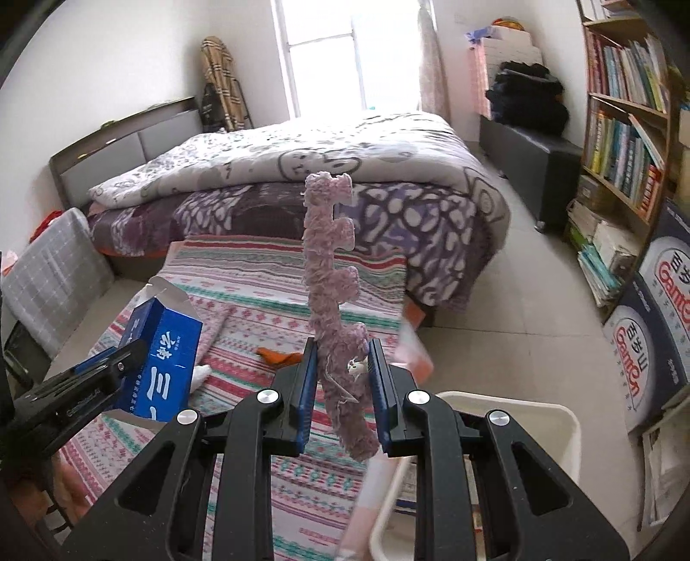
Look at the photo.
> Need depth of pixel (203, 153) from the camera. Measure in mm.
1435
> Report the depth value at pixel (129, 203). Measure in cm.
87.4
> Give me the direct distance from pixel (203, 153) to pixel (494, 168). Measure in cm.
201.2
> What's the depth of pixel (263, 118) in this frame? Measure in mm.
2353
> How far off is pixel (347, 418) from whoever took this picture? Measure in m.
0.107
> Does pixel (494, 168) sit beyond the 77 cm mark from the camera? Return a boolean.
True
